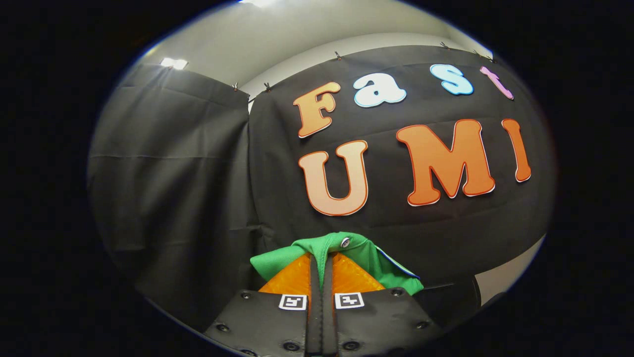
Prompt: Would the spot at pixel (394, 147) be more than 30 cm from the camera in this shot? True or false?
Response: True.

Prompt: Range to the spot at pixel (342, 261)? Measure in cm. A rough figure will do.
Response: The depth is 12 cm.

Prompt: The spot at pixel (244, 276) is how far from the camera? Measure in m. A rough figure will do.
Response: 0.64 m from the camera.

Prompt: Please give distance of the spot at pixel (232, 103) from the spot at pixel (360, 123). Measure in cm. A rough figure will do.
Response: Straight line: 89 cm.

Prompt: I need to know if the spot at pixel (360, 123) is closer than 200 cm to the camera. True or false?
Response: True.

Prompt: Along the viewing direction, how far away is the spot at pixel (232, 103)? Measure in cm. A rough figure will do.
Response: Maybe 87 cm.

